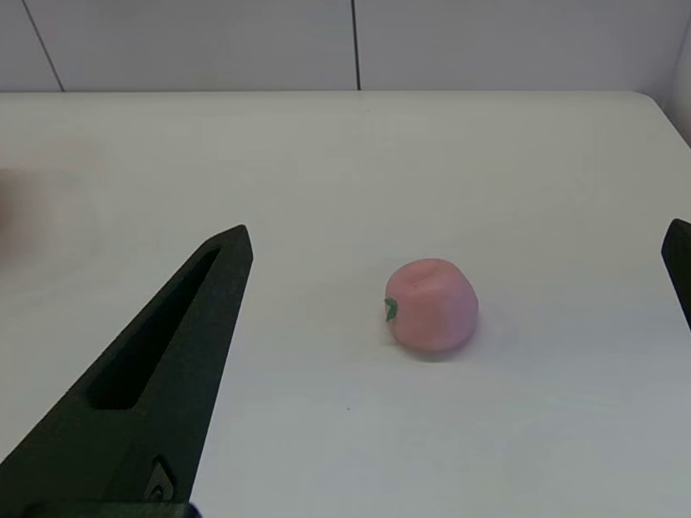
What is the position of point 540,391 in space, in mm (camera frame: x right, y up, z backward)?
(118, -80, -316)

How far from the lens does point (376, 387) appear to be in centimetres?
33.3

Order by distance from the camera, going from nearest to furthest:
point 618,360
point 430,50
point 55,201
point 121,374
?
point 121,374
point 618,360
point 55,201
point 430,50

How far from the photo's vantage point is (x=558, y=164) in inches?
20.29

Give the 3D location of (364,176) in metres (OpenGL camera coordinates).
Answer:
(0.021, 0.080, -0.530)

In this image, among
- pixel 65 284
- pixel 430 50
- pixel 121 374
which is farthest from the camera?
pixel 430 50

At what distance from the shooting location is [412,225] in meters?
0.459

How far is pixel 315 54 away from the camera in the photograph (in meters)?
0.664

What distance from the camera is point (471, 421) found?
30.6 cm

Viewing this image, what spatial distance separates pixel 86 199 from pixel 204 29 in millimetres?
260

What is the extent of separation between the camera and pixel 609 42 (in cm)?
60.1

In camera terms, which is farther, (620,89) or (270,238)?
(620,89)

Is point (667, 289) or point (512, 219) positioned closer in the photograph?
point (667, 289)

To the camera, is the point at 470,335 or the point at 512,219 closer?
the point at 470,335

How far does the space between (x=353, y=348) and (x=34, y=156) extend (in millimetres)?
464

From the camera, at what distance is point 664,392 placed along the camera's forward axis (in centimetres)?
30.4

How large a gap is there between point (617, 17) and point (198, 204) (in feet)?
1.640

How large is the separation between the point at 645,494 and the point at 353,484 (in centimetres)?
15.0

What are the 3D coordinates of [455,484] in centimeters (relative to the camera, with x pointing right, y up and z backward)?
(5.8, -11.8, -27.8)

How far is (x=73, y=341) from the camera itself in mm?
394

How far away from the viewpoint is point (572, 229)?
43.3cm

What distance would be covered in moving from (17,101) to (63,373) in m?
0.531

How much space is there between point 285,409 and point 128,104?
53.6 centimetres
